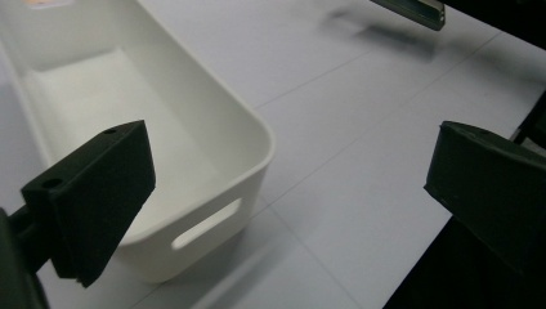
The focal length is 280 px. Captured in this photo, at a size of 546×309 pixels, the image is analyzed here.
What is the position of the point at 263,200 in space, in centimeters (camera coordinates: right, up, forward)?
(-0.8, -3.7, 23.0)

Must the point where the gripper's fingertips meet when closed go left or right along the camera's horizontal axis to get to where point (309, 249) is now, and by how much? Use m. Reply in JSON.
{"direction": "right", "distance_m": 0.023}

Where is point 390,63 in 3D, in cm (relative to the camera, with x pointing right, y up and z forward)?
(16.3, 12.6, 38.6)

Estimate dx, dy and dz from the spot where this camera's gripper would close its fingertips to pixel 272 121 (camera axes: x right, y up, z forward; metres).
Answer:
(-0.006, 0.029, 0.178)

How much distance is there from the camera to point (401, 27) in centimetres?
45.7

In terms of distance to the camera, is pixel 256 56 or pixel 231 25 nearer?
pixel 256 56

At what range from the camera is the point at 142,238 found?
106 millimetres

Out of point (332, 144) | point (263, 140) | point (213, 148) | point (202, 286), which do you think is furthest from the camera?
point (332, 144)

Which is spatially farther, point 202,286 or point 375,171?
point 375,171

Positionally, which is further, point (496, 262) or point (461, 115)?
point (461, 115)

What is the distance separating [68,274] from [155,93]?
0.795ft

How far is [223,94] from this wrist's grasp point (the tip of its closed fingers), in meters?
0.079

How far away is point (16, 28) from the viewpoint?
0.250 m

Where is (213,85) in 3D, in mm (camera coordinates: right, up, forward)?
(-38, 44, 176)

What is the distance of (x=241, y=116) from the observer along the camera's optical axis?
0.545 ft

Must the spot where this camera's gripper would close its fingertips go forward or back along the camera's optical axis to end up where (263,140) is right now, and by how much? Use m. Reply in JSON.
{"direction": "forward", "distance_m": 0.049}

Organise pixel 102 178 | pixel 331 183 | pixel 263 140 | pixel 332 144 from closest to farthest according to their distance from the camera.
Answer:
1. pixel 102 178
2. pixel 263 140
3. pixel 331 183
4. pixel 332 144

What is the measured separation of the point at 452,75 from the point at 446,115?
0.097 meters

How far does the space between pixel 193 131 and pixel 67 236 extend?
0.190 meters

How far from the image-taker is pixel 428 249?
0.228 m

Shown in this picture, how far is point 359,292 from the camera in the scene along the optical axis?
0.199 m

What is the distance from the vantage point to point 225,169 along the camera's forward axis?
8.78 inches

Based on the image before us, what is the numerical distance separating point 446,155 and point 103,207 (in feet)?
0.313

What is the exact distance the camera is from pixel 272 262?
0.202 m

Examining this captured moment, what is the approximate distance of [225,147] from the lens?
204 mm

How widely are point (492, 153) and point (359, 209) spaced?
0.178 meters

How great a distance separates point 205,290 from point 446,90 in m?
0.372
